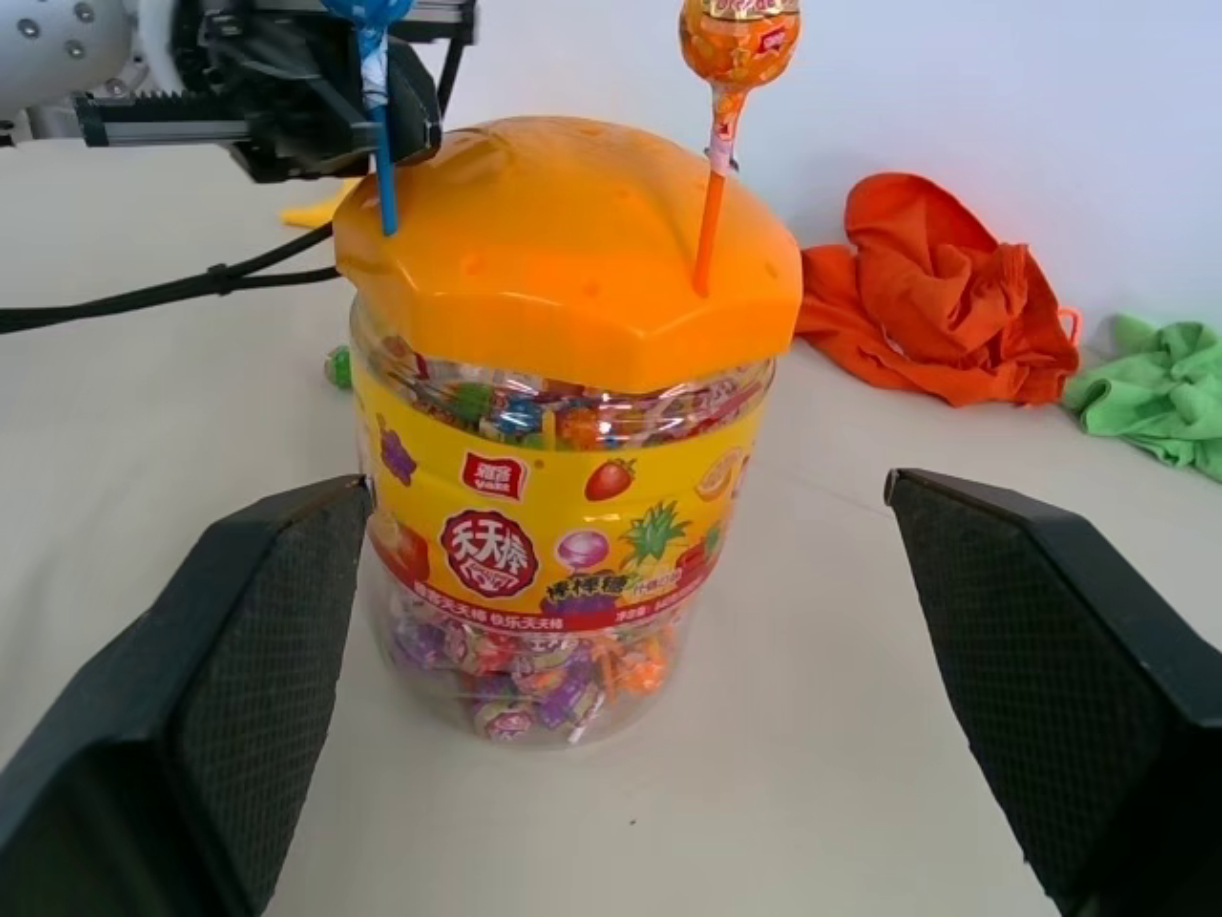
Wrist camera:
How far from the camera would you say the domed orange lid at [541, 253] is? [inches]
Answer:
7.3
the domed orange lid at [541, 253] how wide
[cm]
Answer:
13.1
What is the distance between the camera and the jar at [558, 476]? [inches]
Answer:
8.2
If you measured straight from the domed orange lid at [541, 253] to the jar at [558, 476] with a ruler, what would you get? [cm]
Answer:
6.0
